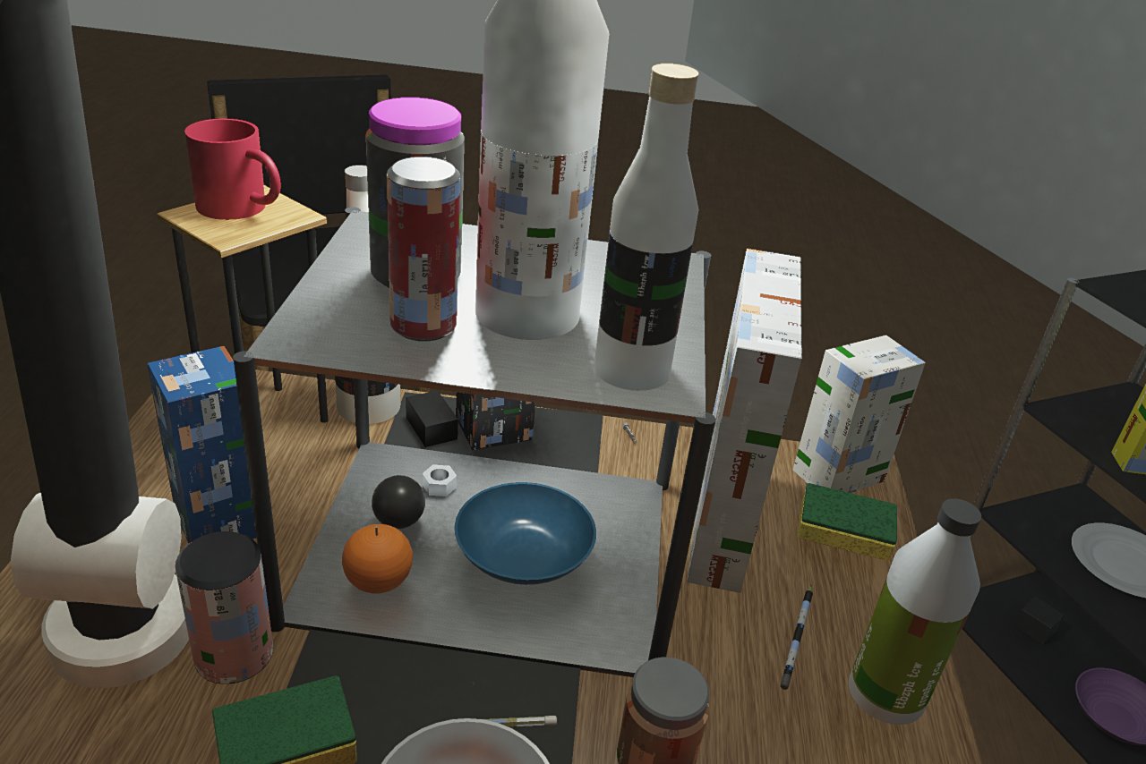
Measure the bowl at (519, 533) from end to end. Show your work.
Actual span ≈ 14.1 cm
Opposite edges: (455, 533), (595, 533)
Apparent span = 595 - 455 = 140 px
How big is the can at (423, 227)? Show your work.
Actual span ≈ 14.0 cm
Opposite edges: (423, 157), (423, 341)
Apparent span = 341 - 157 = 184 px
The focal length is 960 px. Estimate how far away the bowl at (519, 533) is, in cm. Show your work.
Depth = focal length * actual span / apparent span = 960 * 14.1 / 140 = 96.7 cm
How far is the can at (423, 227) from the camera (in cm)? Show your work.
Depth = focal length * actual span / apparent span = 960 * 14.0 / 184 = 73.0 cm
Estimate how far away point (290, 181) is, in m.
2.379
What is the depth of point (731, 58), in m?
5.374
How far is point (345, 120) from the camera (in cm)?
234.9
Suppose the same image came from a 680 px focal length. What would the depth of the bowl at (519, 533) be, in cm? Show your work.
Depth = focal length * actual span / apparent span = 680 * 14.1 / 140 = 68.5 cm
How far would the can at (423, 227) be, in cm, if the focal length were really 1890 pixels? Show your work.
Depth = focal length * actual span / apparent span = 1890 * 14.0 / 184 = 143.8 cm
